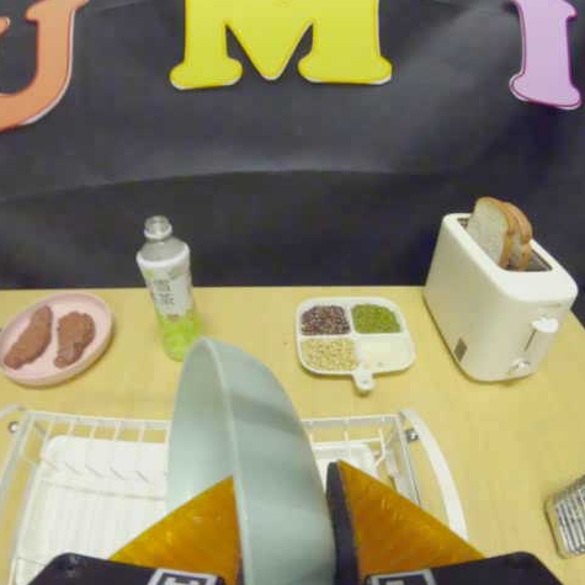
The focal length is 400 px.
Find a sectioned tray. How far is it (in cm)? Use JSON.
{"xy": [356, 335], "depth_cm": 57.4}
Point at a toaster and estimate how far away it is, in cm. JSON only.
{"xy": [496, 303], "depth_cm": 43.4}
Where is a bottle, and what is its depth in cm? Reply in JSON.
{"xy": [166, 285], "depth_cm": 46.9}
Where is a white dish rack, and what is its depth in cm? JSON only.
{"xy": [58, 482], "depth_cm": 34.2}
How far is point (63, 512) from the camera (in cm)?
31.1
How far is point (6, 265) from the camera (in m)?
0.68
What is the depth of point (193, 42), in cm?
45.6
